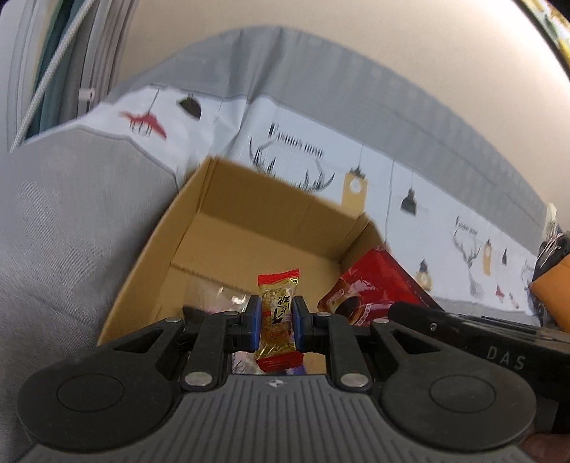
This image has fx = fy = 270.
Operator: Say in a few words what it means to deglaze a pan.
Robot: Loosening browned bits with liquid
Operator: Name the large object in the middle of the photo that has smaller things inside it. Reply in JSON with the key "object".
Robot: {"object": "open cardboard box"}
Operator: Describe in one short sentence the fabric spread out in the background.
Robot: It is a white and grey fabric printed with antlers and other small motifs.
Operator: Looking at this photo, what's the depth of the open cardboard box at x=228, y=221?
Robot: 427mm
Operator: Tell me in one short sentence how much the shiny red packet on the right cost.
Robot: I can't tell what it cost from the photo.
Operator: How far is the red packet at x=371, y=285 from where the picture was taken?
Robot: 195mm
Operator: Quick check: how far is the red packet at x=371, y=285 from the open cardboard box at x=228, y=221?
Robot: 286mm
